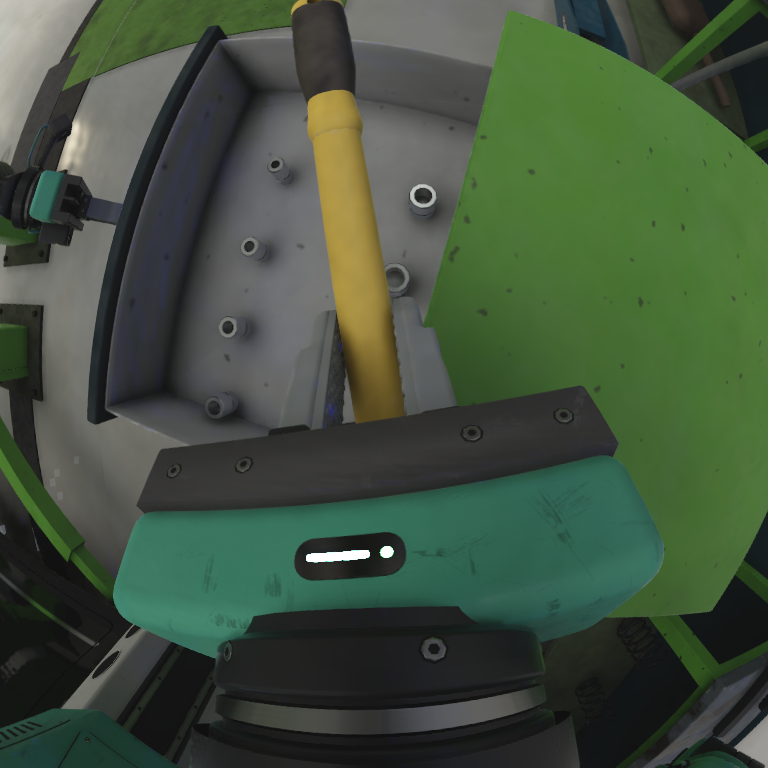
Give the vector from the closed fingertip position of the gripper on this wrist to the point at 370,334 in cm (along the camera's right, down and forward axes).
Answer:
(0.2, 0.8, -1.8)

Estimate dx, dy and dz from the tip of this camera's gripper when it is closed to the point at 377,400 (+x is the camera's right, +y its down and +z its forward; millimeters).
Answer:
(4, 34, -16)

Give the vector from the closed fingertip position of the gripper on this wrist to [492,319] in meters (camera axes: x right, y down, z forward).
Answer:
(0.075, -0.013, 0.057)

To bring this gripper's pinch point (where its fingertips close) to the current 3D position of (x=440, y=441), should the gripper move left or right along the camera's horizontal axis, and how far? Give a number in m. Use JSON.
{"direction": "right", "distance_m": 0.018}

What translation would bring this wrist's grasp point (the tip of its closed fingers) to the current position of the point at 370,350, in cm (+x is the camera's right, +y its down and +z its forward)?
(0.2, 1.4, -1.8)

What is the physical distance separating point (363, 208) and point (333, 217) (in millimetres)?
13

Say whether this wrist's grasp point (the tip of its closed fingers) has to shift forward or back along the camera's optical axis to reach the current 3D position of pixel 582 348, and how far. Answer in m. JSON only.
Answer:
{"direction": "forward", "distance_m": 0.056}

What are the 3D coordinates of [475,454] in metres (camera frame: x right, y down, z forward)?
(0.018, 0.014, 0.068)

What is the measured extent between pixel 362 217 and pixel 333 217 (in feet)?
0.041

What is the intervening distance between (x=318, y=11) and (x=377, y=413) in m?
0.228

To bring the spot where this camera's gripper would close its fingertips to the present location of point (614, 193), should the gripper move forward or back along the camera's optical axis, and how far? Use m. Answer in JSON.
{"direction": "forward", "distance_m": 0.037}

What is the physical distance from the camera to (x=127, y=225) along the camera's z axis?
9.89 inches

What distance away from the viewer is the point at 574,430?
0.222 ft

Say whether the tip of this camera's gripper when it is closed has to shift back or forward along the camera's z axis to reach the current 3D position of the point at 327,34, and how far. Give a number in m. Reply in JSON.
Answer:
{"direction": "back", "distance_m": 0.034}

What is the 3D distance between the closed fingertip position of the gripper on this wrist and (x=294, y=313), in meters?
0.231

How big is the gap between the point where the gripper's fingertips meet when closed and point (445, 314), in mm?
75

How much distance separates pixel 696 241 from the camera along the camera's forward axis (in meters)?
0.199

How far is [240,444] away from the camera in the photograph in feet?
0.268

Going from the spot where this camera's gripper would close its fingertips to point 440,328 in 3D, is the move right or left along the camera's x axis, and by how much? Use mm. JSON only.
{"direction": "right", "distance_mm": 42}

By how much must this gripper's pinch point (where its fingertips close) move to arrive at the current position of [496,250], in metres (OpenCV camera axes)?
(0.078, -0.057, 0.050)
